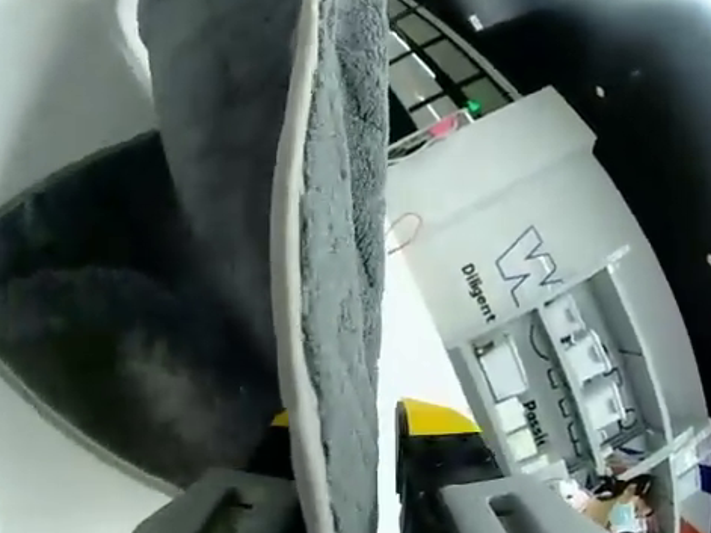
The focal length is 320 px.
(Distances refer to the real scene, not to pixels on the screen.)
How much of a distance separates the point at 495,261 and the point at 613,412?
1.561 meters

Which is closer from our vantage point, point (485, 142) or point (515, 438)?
point (515, 438)

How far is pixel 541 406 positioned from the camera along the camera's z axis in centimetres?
208.6

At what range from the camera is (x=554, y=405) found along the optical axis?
204.0 cm

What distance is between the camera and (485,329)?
191.4 cm

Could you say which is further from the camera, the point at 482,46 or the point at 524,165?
the point at 482,46

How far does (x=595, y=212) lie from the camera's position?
2164mm

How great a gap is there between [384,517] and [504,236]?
2582 millimetres

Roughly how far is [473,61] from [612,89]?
2259 mm

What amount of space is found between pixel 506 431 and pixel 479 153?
7.375ft

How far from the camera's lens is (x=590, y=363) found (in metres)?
1.517

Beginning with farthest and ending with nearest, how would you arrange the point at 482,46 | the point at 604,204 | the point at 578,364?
the point at 482,46, the point at 604,204, the point at 578,364

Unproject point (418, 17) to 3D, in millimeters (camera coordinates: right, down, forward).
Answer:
(948, -3853, 3764)

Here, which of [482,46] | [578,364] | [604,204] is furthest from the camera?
[482,46]

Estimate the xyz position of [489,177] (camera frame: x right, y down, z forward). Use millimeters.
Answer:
(1141, -753, 2473)

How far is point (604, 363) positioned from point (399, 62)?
4.270 metres

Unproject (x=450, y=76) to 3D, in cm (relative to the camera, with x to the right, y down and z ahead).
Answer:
(120.3, -243.0, 343.2)

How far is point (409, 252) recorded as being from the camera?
2.782 meters

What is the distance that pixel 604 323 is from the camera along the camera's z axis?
6.310ft

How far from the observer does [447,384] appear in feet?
2.531

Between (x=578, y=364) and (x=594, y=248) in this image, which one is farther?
(x=594, y=248)

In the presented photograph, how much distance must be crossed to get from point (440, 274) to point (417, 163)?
1.004 metres

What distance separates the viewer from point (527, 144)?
2356 mm
